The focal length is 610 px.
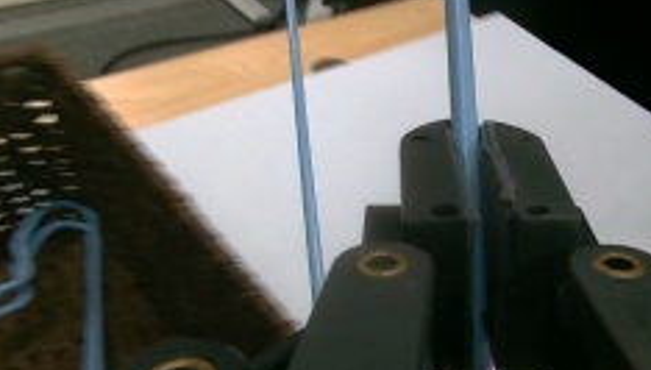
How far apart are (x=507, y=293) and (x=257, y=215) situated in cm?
36.2

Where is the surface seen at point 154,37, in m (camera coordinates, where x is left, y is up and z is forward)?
(0.462, 0.405, 1.818)

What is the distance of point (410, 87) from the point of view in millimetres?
588

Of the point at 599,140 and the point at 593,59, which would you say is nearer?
the point at 599,140

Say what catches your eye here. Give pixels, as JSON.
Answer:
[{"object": "hanger", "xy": [463, 107]}]

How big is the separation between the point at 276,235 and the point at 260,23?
155.8 cm

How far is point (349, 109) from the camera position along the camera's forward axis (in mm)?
548

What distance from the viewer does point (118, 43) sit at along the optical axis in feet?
5.804

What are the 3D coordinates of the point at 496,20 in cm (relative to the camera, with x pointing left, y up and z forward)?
(-20.7, 19.9, 72.2)

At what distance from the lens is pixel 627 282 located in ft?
0.230

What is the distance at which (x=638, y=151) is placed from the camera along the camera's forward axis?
1.858 feet

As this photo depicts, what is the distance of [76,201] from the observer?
0.407 meters

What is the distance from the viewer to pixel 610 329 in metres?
0.063

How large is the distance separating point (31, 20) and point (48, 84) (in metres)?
1.601

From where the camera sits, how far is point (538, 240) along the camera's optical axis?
0.082 metres

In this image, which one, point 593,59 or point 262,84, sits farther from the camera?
point 593,59

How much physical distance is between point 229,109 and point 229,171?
0.075 meters
